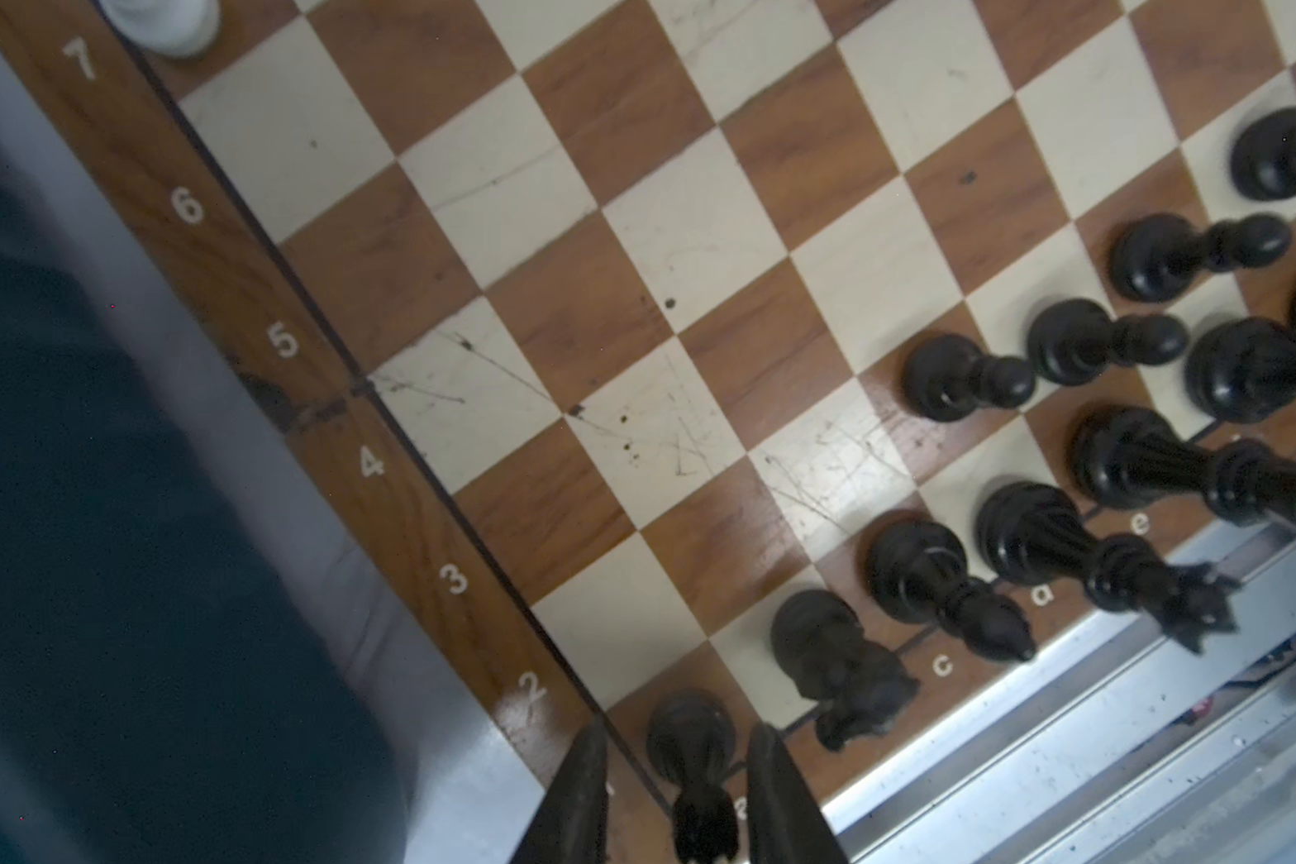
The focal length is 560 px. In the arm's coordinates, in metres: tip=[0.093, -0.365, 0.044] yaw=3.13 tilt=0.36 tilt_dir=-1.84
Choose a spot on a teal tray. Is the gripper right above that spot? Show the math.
Teal tray: pixel (64, 561)
Going straight down, the gripper lands at: (669, 729)
Offset right in the image: about -0.078 m
Offset up in the image: about 0.039 m
Image right, in the arm's axes = (cos(yaw), sin(yaw)) = (cos(3.13), sin(3.13)) = (-1.000, 0.012)
Image up, in the arm's axes = (-sin(yaw), cos(yaw)) = (-0.012, -1.000)
Move = offset right * image right + offset up * image up = -0.078 * (-1.000, 0.012) + 0.039 * (-0.012, -1.000) = (0.078, -0.040) m
Goal = tip + move = (0.093, -0.365) + (0.078, -0.040) = (0.171, -0.405) m
Length of the move = sqrt(0.078^2 + (-0.040)^2) = 0.088 m
Lined up (within 0.02 m)? 0.088 >= 0.02, so no
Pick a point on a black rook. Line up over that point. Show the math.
Black rook: pixel (693, 772)
Going straight down, the gripper lands at: (669, 729)
Offset right in the image: about 0.004 m
Offset up in the image: about -0.004 m
Image right, in the arm's axes = (cos(yaw), sin(yaw)) = (cos(3.13), sin(3.13)) = (-1.000, 0.012)
Image up, in the arm's axes = (-sin(yaw), cos(yaw)) = (-0.012, -1.000)
Move = offset right * image right + offset up * image up = 0.004 * (-1.000, 0.012) + (-0.004) * (-0.012, -1.000) = (-0.004, 0.004) m
Goal = tip + move = (0.093, -0.365) + (-0.004, 0.004) = (0.089, -0.361) m
Length of the move = sqrt((-0.004)^2 + 0.004^2) = 0.006 m
Lined up before moving (within 0.02 m)? 0.006 < 0.02, so yes
